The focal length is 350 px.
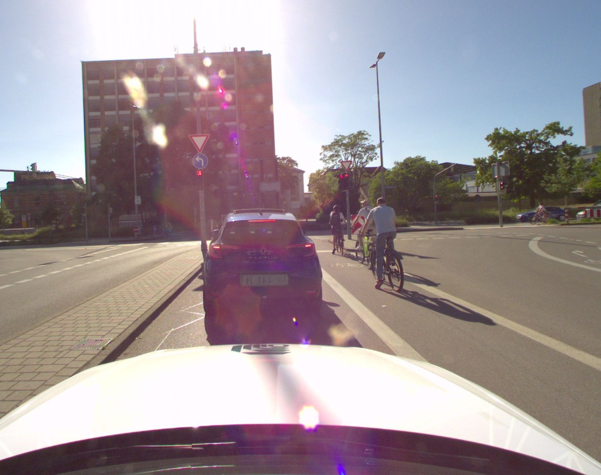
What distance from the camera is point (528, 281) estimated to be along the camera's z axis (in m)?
8.03

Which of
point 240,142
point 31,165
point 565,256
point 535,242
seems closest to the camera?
point 565,256

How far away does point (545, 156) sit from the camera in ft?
147

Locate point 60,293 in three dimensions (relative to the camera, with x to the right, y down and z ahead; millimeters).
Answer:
(-4991, 1152, 6789)

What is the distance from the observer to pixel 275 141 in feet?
257

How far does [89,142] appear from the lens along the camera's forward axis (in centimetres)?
7246

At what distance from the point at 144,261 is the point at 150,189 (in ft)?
128

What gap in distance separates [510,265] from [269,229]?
7815mm

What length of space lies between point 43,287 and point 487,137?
2166 inches

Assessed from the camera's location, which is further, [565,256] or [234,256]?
[565,256]

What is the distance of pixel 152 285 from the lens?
6731 millimetres

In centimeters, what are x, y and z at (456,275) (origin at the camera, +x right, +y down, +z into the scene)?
(349, 83, 874)

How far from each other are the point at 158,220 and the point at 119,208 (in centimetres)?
1933

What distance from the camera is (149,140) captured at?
48.2 meters

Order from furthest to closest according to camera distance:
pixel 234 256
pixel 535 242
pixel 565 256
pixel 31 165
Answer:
pixel 31 165 > pixel 535 242 > pixel 565 256 > pixel 234 256

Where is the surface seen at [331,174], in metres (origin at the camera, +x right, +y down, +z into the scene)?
(6.34, -13.94, 79.63)

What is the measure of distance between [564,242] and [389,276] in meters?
10.8

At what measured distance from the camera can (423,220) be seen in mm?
46013

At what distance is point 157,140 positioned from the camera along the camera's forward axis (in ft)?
154

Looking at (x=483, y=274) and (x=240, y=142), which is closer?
(x=483, y=274)

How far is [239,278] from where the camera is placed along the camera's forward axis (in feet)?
15.9

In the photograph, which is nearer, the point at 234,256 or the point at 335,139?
the point at 234,256

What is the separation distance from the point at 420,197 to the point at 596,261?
1454 inches
